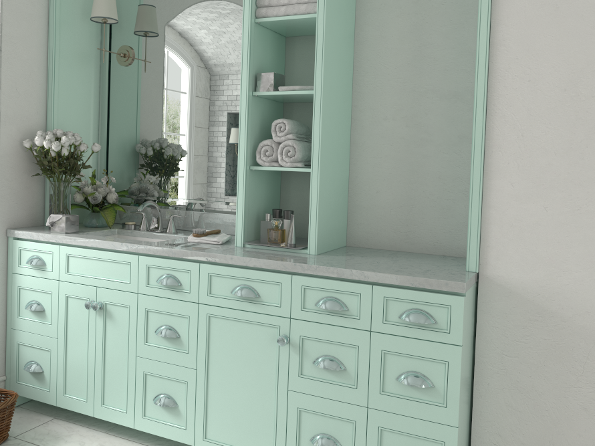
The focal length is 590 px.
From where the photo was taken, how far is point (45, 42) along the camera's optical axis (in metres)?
3.83

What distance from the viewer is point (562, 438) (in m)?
2.70

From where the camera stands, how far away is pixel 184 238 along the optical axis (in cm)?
359

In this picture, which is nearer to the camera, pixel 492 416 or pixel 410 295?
pixel 410 295

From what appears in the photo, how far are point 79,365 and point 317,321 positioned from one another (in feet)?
5.18

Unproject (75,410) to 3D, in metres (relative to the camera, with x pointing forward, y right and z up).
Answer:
(3.56, -1.31, -1.11)

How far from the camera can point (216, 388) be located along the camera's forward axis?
312cm

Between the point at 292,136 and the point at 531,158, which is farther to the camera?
the point at 292,136

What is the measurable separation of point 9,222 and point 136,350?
1.23 m

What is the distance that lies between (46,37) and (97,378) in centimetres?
221

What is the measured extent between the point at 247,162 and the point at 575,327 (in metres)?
1.81

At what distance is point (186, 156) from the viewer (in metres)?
3.96

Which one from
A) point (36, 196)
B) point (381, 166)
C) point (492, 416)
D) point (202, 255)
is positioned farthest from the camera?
point (36, 196)

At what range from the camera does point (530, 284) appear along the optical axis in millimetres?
2704

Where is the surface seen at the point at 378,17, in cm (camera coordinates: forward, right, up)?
(333, 47, 118)

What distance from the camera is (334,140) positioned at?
10.6 feet

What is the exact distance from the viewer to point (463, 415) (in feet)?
8.89

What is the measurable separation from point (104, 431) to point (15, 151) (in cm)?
181

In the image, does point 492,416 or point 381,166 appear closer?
point 492,416

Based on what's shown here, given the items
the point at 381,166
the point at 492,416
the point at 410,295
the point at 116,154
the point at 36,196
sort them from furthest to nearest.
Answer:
the point at 116,154 > the point at 36,196 > the point at 381,166 > the point at 492,416 > the point at 410,295

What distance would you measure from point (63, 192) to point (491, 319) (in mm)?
2643

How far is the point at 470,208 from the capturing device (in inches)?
109

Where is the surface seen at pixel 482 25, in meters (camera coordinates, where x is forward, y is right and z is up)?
(2.68, 0.85, 0.91)
